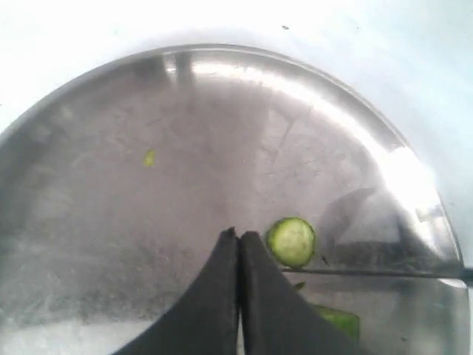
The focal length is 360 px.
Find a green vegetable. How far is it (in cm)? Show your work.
Pixel: (291, 236)
Opposite edges: (274, 223), (310, 259)
Apparent size = √((310 − 274)² + (259 − 223)²) = 51 px
True size ≈ 2.7 cm
Distance = focal length × true size ÷ apparent size = 360 × 2.7 ÷ 51 = 19.1 cm
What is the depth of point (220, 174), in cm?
20.2
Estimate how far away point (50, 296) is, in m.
0.166
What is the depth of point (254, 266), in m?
0.091
